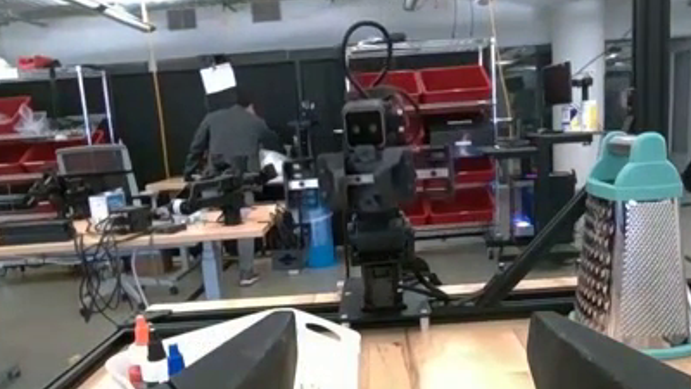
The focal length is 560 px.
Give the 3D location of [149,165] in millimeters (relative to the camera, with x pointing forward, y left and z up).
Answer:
(4682, 1605, 233)

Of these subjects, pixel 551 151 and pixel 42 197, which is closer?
pixel 42 197

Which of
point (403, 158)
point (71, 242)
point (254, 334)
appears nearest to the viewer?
point (254, 334)

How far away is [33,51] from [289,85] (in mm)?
2321

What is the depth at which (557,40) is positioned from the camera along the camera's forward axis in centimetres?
495.1

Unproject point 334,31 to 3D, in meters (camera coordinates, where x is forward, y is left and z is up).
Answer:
(5.080, 0.094, 1.422)

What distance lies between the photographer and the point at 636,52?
703 mm

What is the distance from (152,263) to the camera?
4.009 meters

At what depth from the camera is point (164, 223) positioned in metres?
2.178

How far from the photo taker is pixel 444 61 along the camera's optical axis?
468.9cm

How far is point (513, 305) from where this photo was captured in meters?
0.752

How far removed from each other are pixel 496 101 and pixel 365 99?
3959mm

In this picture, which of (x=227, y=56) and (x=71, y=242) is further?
(x=227, y=56)

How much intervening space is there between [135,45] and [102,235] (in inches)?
137.78

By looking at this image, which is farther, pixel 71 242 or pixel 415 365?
pixel 71 242

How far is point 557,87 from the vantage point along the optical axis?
12.688 ft

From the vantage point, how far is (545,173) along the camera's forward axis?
12.373 feet

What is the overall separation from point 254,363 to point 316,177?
1.834 ft

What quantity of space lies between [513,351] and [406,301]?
183mm

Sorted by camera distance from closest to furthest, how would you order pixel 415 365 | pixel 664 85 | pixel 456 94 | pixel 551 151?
pixel 415 365, pixel 664 85, pixel 551 151, pixel 456 94

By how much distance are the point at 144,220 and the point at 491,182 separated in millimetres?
2799

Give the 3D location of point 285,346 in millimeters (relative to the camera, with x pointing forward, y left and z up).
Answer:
(95, 10, -26)

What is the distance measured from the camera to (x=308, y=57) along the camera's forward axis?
4.825 metres
